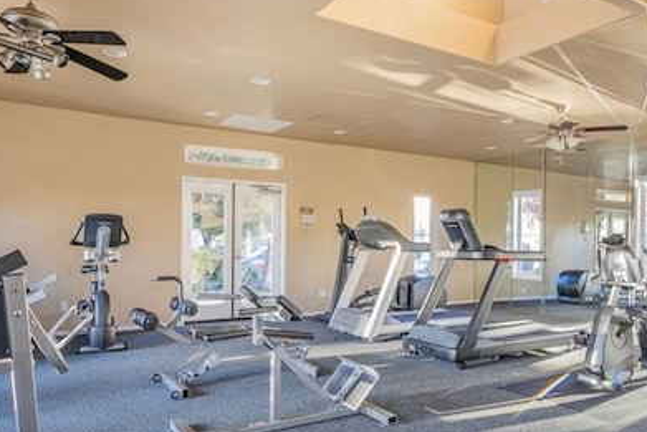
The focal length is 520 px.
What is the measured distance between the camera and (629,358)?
4.33m

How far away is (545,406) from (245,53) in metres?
3.67

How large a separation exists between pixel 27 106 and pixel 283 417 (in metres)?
4.96

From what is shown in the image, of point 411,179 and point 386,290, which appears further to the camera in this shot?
point 411,179

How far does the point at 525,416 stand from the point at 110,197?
544 cm

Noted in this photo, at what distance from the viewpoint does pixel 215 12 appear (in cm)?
367

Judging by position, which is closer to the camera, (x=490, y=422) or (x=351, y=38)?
(x=490, y=422)

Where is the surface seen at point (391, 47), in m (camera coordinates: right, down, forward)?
(0.55, -1.35, 4.28)

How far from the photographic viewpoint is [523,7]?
4829 millimetres

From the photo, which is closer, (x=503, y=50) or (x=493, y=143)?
(x=503, y=50)

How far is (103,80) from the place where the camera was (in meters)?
5.21

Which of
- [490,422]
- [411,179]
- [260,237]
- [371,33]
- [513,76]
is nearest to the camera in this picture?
[490,422]

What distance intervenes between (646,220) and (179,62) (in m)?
7.09

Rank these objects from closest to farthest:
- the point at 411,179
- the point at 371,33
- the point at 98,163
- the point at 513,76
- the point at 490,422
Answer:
the point at 490,422 → the point at 371,33 → the point at 513,76 → the point at 98,163 → the point at 411,179

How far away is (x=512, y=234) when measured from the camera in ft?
32.6

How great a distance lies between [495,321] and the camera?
744 centimetres

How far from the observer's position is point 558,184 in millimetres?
10328

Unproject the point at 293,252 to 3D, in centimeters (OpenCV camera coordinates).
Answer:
(-46, 58, 806)

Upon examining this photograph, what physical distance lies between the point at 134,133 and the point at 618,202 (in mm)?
7966

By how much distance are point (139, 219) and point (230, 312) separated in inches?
71.4

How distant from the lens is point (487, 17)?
4754 millimetres

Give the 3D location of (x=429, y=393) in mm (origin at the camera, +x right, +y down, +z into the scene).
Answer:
(854, 1429, 4074)

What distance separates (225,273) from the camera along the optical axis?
7557mm
